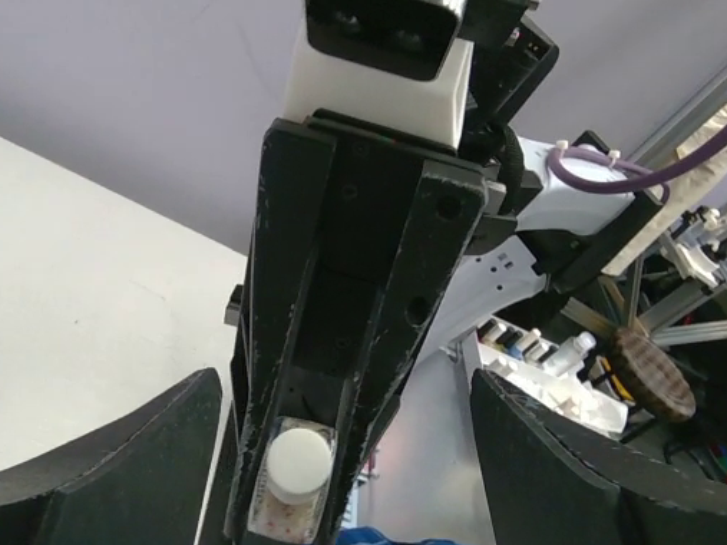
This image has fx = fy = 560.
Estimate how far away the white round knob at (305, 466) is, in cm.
14.0
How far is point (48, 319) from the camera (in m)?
0.565
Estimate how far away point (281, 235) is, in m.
0.174
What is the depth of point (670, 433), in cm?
300.7
